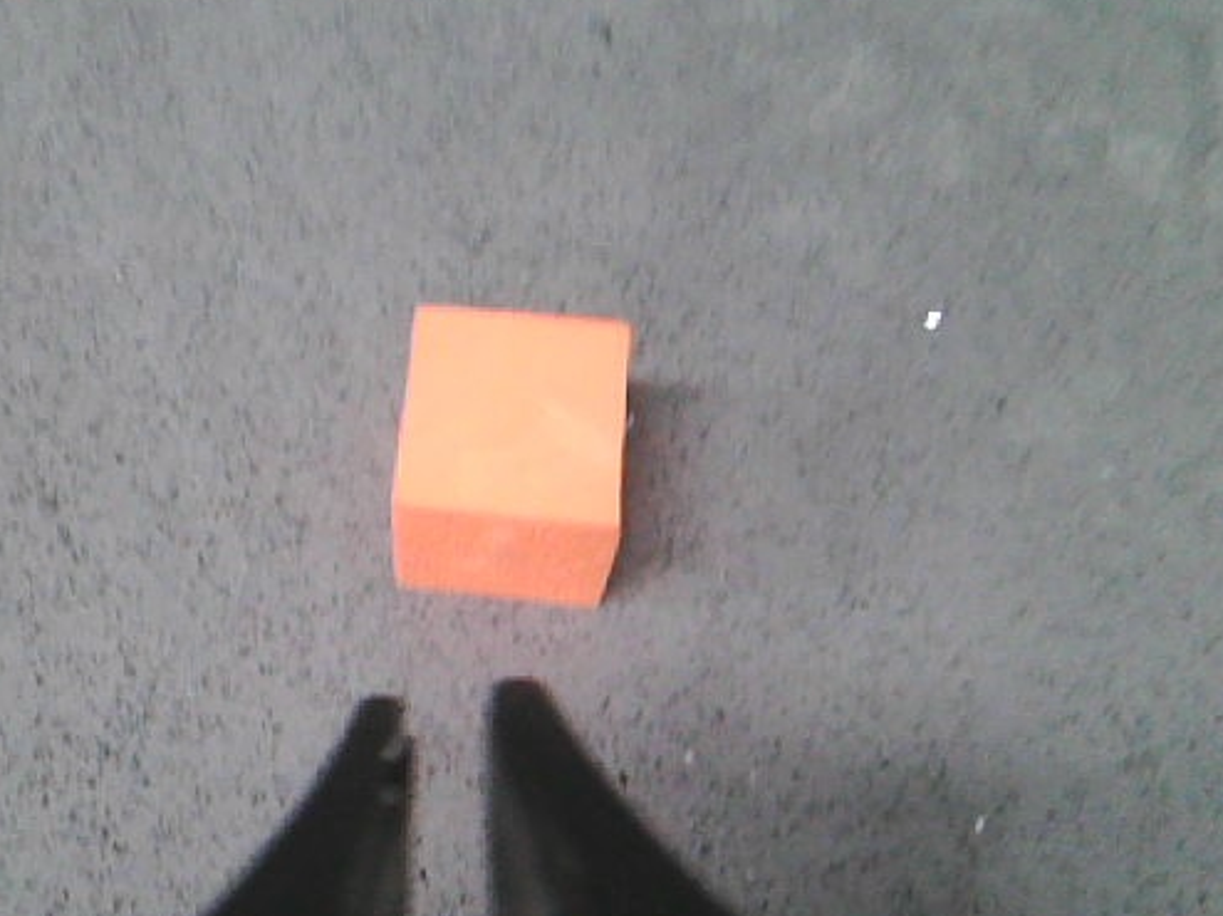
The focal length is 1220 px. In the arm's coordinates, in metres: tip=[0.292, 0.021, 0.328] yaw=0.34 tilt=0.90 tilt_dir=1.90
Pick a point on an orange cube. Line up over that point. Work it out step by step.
Orange cube: pixel (516, 397)
Where the gripper would land: (476, 788)
Error right in the image ≈ 0.016 m
Error up in the image ≈ 0.144 m
Image right, in the arm's axes = (cos(yaw), sin(yaw)) = (cos(0.34), sin(0.34)) = (0.943, 0.333)
Image up, in the arm's axes = (-sin(yaw), cos(yaw)) = (-0.333, 0.943)
Move = error right × image right + error up × image up = 0.016 × (0.943, 0.333) + 0.144 × (-0.333, 0.943) = (-0.033, 0.141) m
New position = tip + move = (0.292, 0.021) + (-0.033, 0.141) = (0.259, 0.162) m
Length of the move = √((-0.033)² + 0.141²) = 0.145 m
Lined up before moving (within 0.02 m)? 0.145 ≥ 0.02, so no
